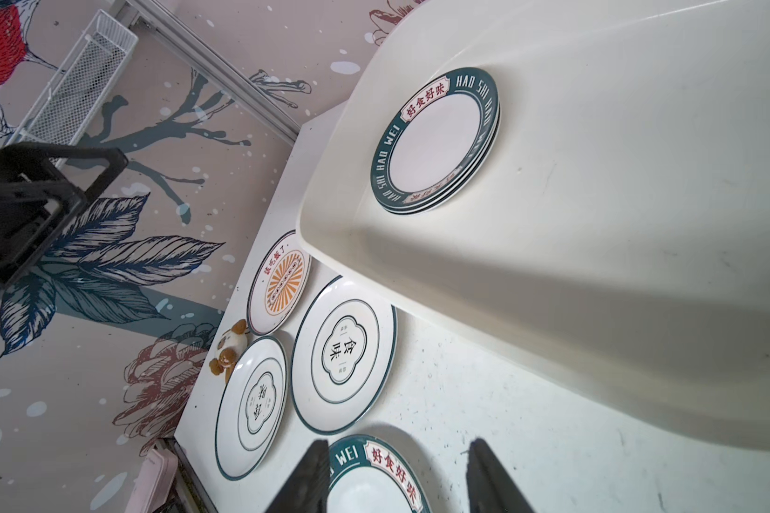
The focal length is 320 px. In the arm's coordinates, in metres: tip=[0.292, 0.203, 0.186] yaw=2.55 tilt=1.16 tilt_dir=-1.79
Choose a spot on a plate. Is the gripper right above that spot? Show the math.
Plate: pixel (344, 346)
Going straight down, the gripper lands at: (560, 469)
Error right in the image ≈ -0.211 m
Error up in the image ≈ 0.127 m
Image right, in the arm's axes = (cos(yaw), sin(yaw)) = (cos(2.55), sin(2.55)) = (-0.830, 0.558)
Image up, in the arm's axes = (-sin(yaw), cos(yaw)) = (-0.558, -0.830)
Move = error right × image right + error up × image up = -0.211 × (-0.830, 0.558) + 0.127 × (-0.558, -0.830) = (0.104, -0.223) m
Target = tip + move = (0.292, 0.203) + (0.104, -0.223) = (0.396, -0.020) m
Length of the move = √(0.104² + (-0.223)²) = 0.246 m
Lined up (within 0.02 m)? 0.246 ≥ 0.02, so no
